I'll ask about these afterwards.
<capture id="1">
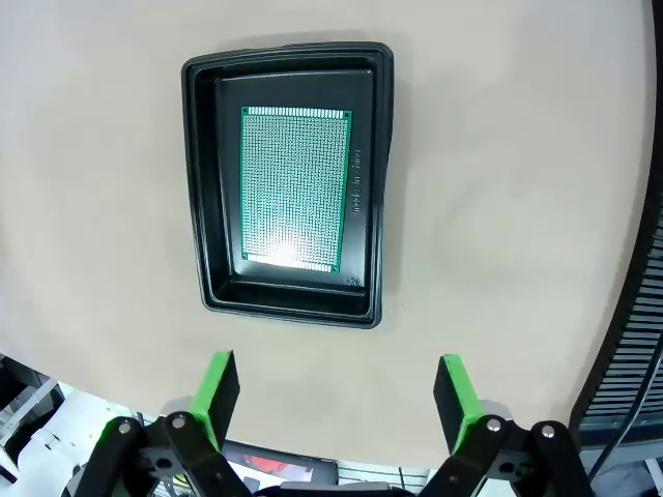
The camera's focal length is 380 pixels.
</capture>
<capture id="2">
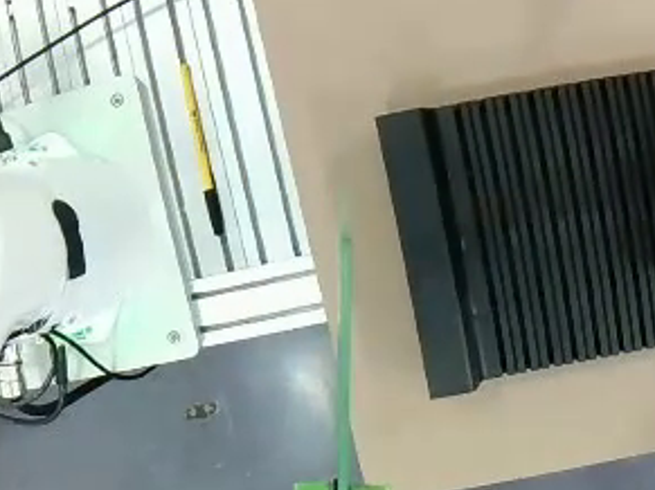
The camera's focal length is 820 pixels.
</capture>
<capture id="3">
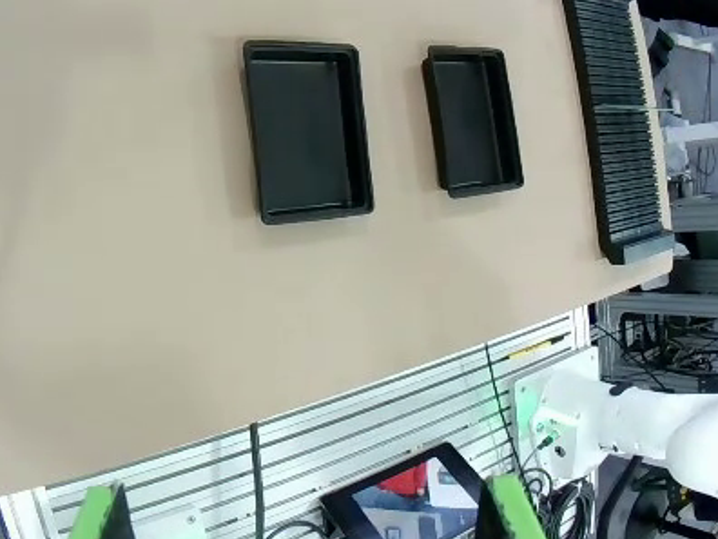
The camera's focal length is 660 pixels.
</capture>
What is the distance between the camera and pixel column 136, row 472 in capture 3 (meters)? Around 0.706 m
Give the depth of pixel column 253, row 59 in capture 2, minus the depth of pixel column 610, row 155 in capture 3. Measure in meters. -0.321 m
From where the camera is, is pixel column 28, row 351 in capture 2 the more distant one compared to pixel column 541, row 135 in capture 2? Yep
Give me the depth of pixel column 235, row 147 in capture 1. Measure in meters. Around 0.257 m
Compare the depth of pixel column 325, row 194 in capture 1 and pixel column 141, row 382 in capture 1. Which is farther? Pixel column 141, row 382 in capture 1
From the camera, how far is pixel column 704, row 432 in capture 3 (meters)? Around 0.867 m
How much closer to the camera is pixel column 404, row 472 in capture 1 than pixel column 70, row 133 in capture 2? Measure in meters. 0.121 m
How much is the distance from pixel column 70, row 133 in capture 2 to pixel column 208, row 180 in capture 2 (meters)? Around 0.129 m
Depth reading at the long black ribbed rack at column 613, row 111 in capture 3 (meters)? Around 0.998 m
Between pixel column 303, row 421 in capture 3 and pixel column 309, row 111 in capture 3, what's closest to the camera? Pixel column 309, row 111 in capture 3
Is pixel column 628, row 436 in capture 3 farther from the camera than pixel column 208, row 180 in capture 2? Yep
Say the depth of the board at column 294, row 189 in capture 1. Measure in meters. Around 0.262 m
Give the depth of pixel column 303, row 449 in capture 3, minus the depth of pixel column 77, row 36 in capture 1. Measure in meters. 0.607 m
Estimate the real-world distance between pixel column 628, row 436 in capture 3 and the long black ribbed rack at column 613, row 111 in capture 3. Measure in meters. Around 0.524 m
